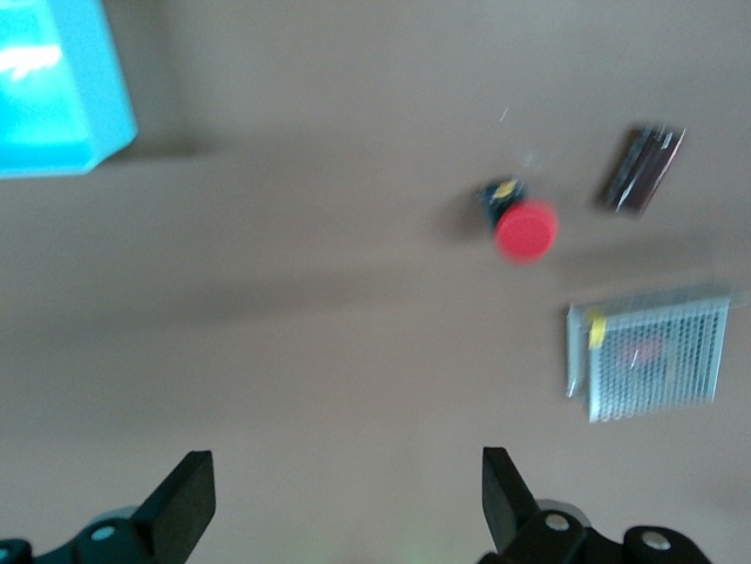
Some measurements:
If the gripper moves 8 in in the direction it points, is it still short of the red button located at <528, 226>, or not? (yes/no)
=> no
Left/right offset of the red button located at <528, 226> with respect to the end effector (inches)?
=> right by 4.2 in
From the gripper's perspective, how far above or below its aim is the red button located at <528, 226> (inches)?
=> up by 3.5 in
